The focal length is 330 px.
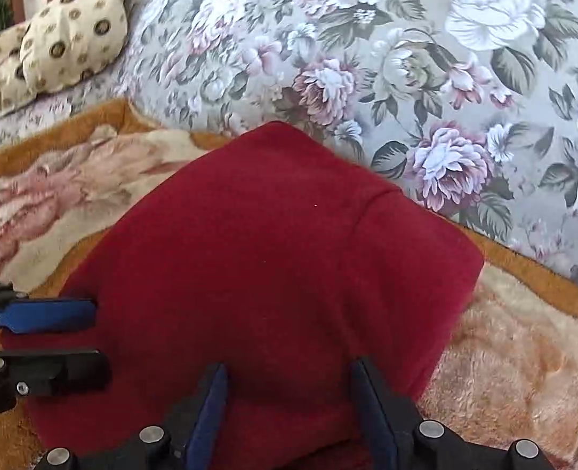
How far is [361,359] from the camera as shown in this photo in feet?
0.346

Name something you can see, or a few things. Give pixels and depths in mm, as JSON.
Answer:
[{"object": "blanket", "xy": [550, 362], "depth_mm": 139}, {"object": "grey floral bedspread", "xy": [443, 42], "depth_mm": 253}, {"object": "garment", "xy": [273, 256], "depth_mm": 144}]

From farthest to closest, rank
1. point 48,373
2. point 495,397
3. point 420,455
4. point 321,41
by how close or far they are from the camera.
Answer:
point 321,41 → point 495,397 → point 48,373 → point 420,455

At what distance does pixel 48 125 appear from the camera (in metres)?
0.468

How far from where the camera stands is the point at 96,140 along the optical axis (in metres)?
0.447

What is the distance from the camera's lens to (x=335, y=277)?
138 mm

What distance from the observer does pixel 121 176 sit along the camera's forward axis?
0.341 m

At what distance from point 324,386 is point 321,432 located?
17mm

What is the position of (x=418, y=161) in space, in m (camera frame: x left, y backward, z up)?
(-0.120, -0.287, 0.072)

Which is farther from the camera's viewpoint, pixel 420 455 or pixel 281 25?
pixel 281 25

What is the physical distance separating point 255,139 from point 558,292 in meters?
0.275

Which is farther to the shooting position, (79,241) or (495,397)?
(79,241)

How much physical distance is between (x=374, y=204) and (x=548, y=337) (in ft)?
0.476

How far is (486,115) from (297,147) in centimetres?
17.1

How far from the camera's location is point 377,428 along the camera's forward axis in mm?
77

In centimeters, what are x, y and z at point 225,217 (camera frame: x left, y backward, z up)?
(3.2, -16.4, 0.9)

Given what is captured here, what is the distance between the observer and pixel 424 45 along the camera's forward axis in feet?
0.865

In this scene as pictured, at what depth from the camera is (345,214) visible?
171 millimetres
